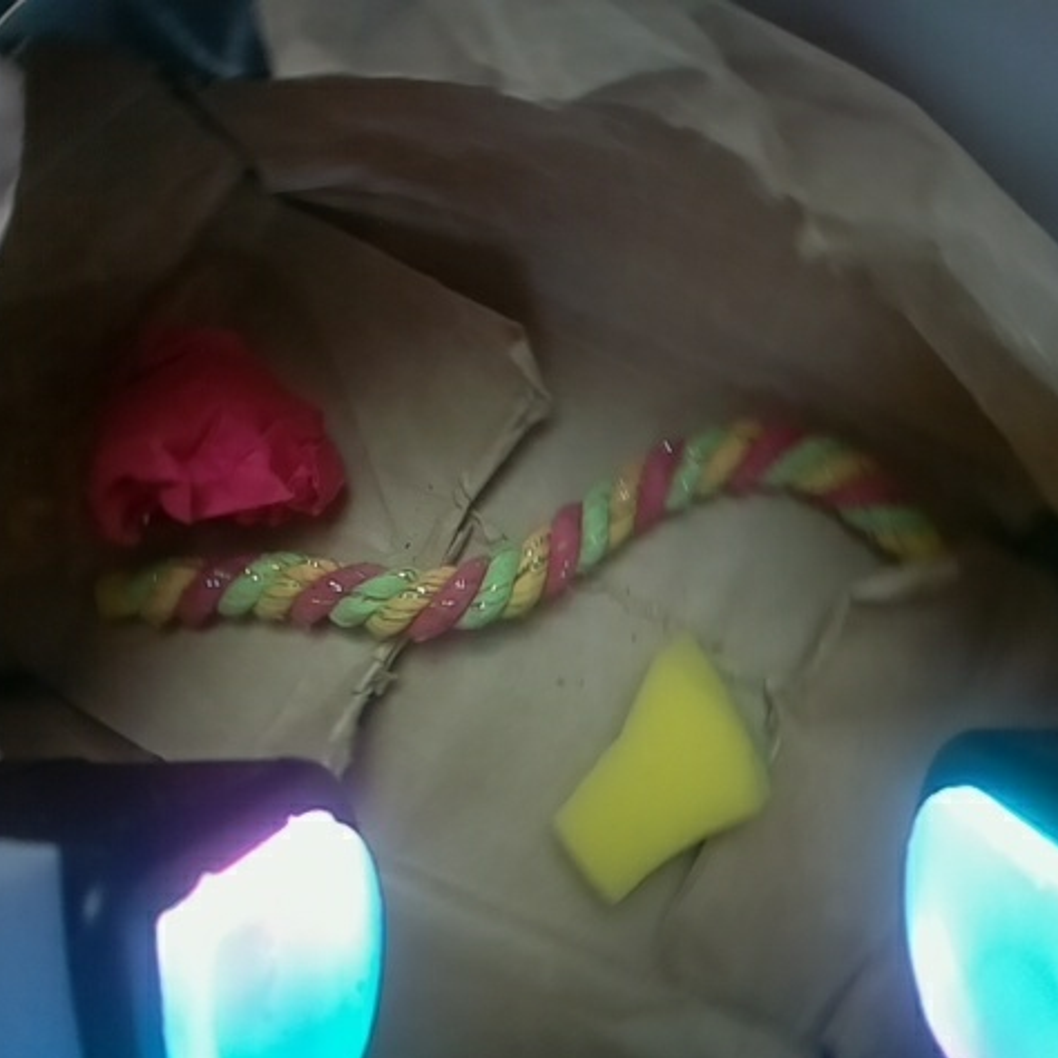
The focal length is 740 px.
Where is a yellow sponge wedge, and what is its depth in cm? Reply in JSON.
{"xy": [666, 768], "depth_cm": 18.4}
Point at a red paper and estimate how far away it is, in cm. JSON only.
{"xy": [213, 436], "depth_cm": 16.6}
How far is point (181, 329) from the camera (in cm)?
17.7
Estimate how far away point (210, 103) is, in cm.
15.8
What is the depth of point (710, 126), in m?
0.108
